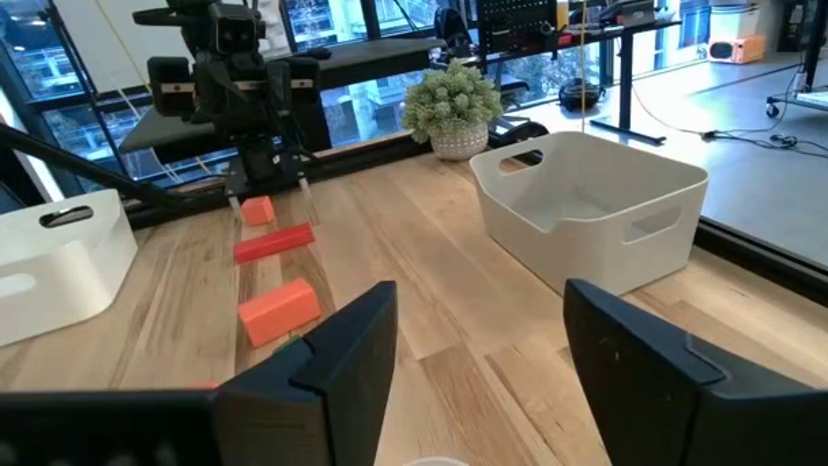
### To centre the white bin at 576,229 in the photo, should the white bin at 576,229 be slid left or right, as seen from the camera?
left

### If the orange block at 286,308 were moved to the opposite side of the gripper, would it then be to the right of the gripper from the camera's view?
yes

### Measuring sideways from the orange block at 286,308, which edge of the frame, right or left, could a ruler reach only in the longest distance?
right

